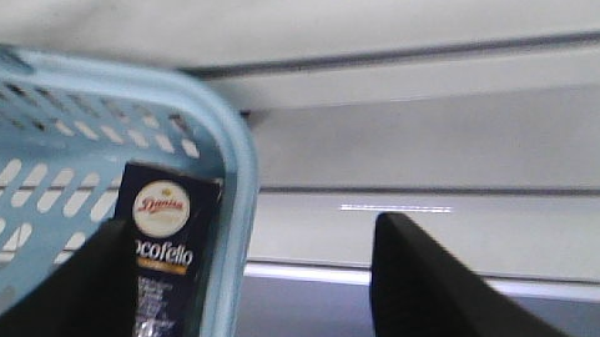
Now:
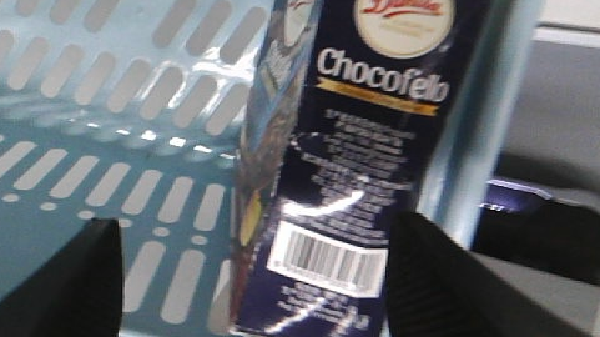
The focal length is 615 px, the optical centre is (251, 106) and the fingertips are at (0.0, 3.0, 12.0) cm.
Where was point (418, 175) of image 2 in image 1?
[180, 315]
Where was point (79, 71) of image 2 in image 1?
out of view
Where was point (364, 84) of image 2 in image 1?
[139, 254]
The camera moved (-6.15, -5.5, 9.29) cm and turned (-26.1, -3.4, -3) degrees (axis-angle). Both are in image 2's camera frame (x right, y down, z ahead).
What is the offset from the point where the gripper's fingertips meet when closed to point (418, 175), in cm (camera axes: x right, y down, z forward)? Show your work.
Same point in image 1: (180, 315)
Lens distortion: small
Without the rotation = (180, 315) rotated by (26.1, 3.4, 3) degrees = (217, 24)
Disparity in x = 217 - 418 = -201 px
Pixels from centre = 217 - 251 = -34 px
Depth = (focal length * move right - pixels from centre * move ahead) / disparity = (615 * (-6.15) - (-34) * 9.29) / (-201) = (-3782.25 - (-315.86)) / (-201) = -3466.39 / (-201) = 17.2 cm
Right of the camera = (x - centre x) * depth / focal length = (418 - 251) * 17.2 / 615 = 4.7 cm
Down from the camera = (y - centre y) * depth / focal length = (175 - 106) * 17.2 / 615 = 1.9 cm
From the fingertips = (right, down, depth) - fingertips = (4.7, 1.9, 17.2) - (0.0, 3.0, 12.0) = (4.7, -1.1, 5.2) cm
Between the fingers? no
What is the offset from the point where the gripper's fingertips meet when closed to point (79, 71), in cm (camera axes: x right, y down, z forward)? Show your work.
Same point in image 1: out of view, so can't triangulate
Estimated depth ≈ 32.2 cm
Right of the camera = (x - centre x) * depth / focal length = (79 - 251) * 32.2 / 615 = -9.0 cm
Down from the camera = (y - centre y) * depth / focal length = (71 - 106) * 32.2 / 615 = -1.8 cm
From the fingertips = (right, down, depth) - fingertips = (-9.0, -1.8, 32.2) - (0.0, 3.0, 12.0) = (-9.0, -4.8, 20.2) cm
Between the fingers? no
